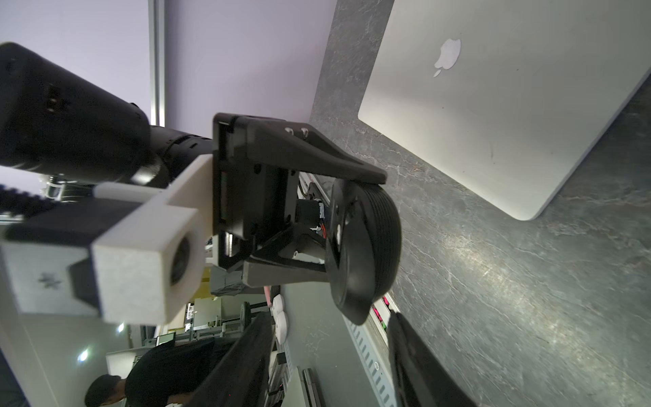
Where along the depth axis is the point at [259, 216], counting from the camera (cm)? Digits only.
Answer:
15.5
i need the depth for the point at [333, 252]
Use cm. Digits only.
Answer:
13.9
Distance of the point at [427, 255] from camera < 20 cm?
Answer:
No
how far away is the point at [593, 139] from the camera in this shot
Use cm. Digits only.
Answer:
14.9
what is distance of the point at [268, 32] to the camera
Use cm. Digits only.
Answer:
56.6
How far away does the point at [563, 51] sit from the point where this was shot (cm)? Digits only.
Answer:
16.5
